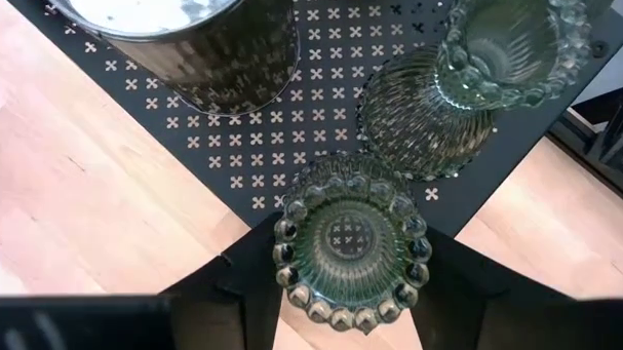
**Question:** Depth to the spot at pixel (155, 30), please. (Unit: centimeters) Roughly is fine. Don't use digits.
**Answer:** Nine centimetres.

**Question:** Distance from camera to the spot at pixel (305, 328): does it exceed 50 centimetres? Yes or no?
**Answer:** No.

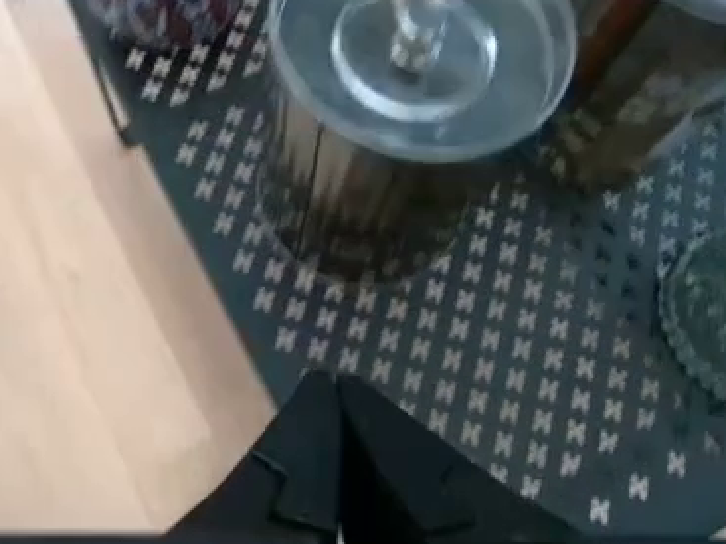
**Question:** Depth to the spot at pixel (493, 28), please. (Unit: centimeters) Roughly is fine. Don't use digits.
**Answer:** Sixteen centimetres.

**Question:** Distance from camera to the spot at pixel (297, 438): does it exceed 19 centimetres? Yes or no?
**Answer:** No.

